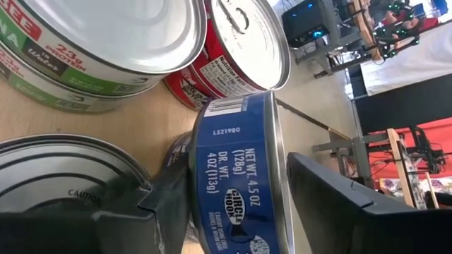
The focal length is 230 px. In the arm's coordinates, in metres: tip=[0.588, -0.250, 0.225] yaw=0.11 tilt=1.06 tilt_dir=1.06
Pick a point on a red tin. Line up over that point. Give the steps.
Red tin: at (243, 46)
Where the gripper would land: (240, 166)
Gap right in the picture ≈ 0.007 m
Gap up in the picture ≈ 0.081 m
Picture right, in the arm's axes = (cos(yaw), sin(yaw)) = (cos(0.11), sin(0.11)) = (0.994, 0.110)
Picture up, in the arm's axes = (-sin(yaw), cos(yaw)) = (-0.110, 0.994)
Move = gap right × picture right + gap up × picture up = 0.007 × (0.994, 0.110) + 0.081 × (-0.110, 0.994) = (-0.002, 0.081) m
New position = tip + move = (0.588, -0.250) + (-0.002, 0.081) = (0.586, -0.169) m
Distance to move = √((-0.002)² + 0.081²) = 0.081 m
Lined up already (within 0.02 m)? 0.081 ≥ 0.02, so no
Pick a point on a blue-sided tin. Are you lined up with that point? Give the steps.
Blue-sided tin: at (236, 184)
Where the gripper would land: (240, 166)
Gap right in the picture ≈ -0.020 m
Gap up in the picture ≈ -0.013 m
Picture right, in the arm's axes = (cos(yaw), sin(yaw)) = (cos(0.11), sin(0.11)) = (0.994, 0.110)
Picture up, in the arm's axes = (-sin(yaw), cos(yaw)) = (-0.110, 0.994)
Move = gap right × picture right + gap up × picture up = -0.020 × (0.994, 0.110) + (-0.013) × (-0.110, 0.994) = (-0.018, -0.015) m
New position = tip + move = (0.588, -0.250) + (-0.018, -0.015) = (0.570, -0.265) m
Distance to move = √((-0.018)² + (-0.015)²) = 0.023 m
Lined up (within 0.02 m)? 0.023 ≥ 0.02, so no
